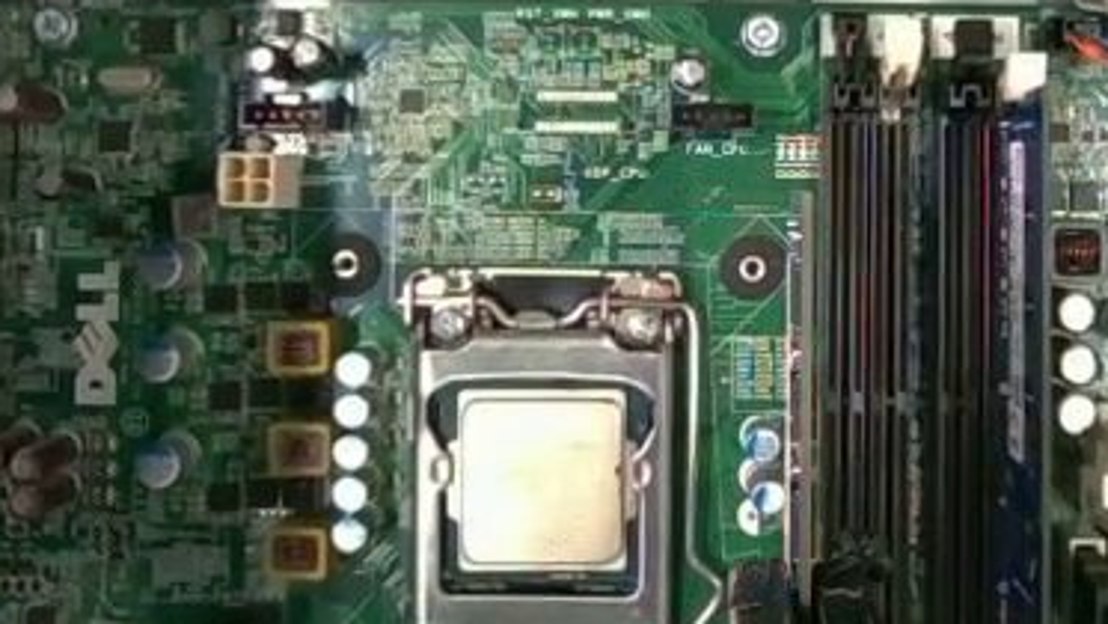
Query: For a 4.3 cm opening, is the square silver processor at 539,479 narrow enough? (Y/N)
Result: Y
